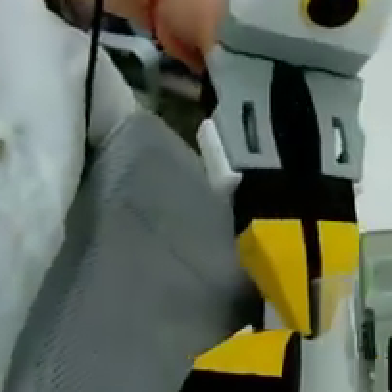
Distance of the point at (274, 235) from the lens?
Roughly 0.151m.
What depth would a depth sensor at the camera report for the point at (16, 131)?
Roughly 0.188m.
Who is nearer to the camera, the point at (23, 23) or the point at (300, 245)?
The point at (300, 245).
For this image, is the point at (335, 143) less than 0.3m away from the camera? (yes/no)
Yes.
Could you estimate how much farther the point at (127, 285) is from the camera than the point at (29, 183)?
Roughly 0.085m.
Report the point-to-point distance between the point at (23, 23) and the point at (335, 143).
Roughly 0.180m.
